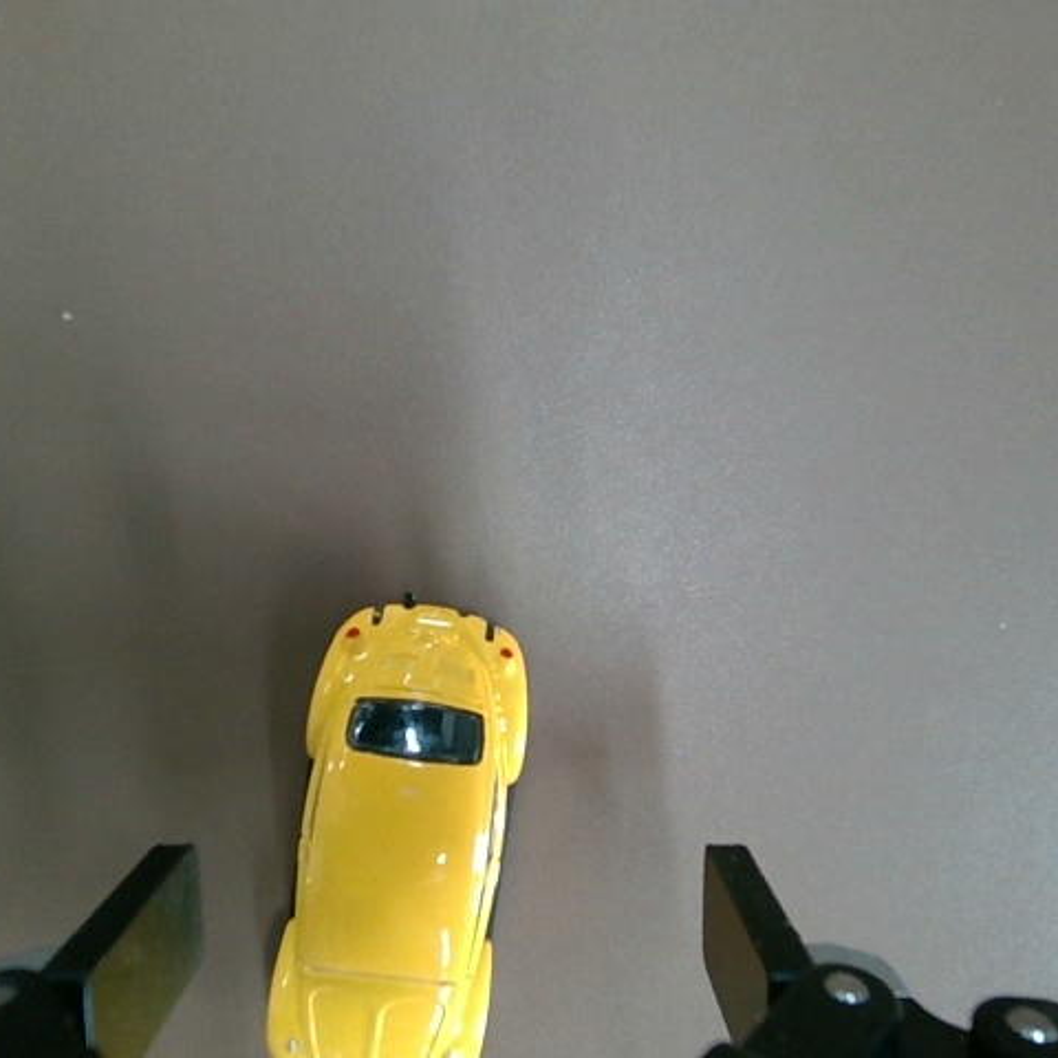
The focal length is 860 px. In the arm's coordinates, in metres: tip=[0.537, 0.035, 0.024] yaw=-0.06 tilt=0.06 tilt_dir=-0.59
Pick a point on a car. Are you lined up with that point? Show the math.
Car: at (402, 847)
Where the gripper would land: (453, 861)
Error right in the picture ≈ -0.009 m
Error up in the picture ≈ 0.003 m
Picture right, in the arm's axes = (cos(yaw), sin(yaw)) = (cos(-0.06), sin(-0.06)) = (0.998, -0.060)
Picture up, in the arm's axes = (-sin(yaw), cos(yaw)) = (0.060, 0.998)
Move = error right × picture right + error up × picture up = -0.009 × (0.998, -0.060) + 0.003 × (0.060, 0.998) = (-0.009, 0.004) m
Target = tip + move = (0.537, 0.035) + (-0.009, 0.004) = (0.528, 0.039) m
Length of the move = √((-0.009)² + 0.004²) = 0.010 m
Lined up (within 0.02 m)? 0.010 < 0.02, so yes
